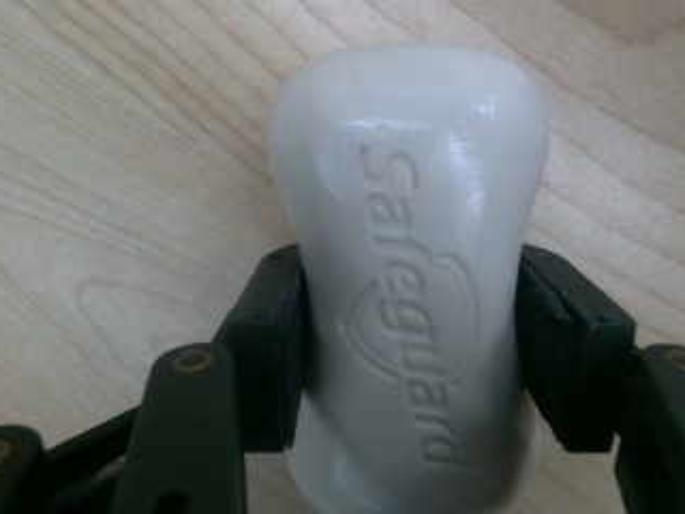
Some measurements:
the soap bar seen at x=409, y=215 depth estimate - 6.3 cm
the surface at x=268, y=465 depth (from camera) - 11.5 cm
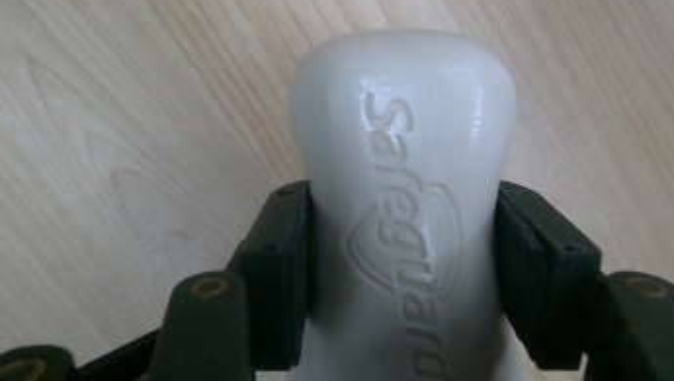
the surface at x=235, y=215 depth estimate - 16.0 cm
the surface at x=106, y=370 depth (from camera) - 6.3 cm
